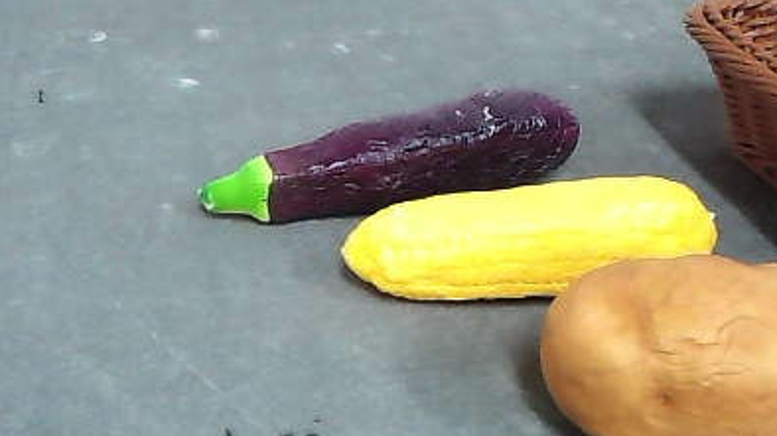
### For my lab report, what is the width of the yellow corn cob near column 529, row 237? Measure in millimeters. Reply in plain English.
Just about 42 millimetres.

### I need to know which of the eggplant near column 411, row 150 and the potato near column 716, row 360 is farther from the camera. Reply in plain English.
The eggplant, it's more distant.

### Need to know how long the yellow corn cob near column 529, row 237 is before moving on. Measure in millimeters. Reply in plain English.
I'd say 135 millimetres.

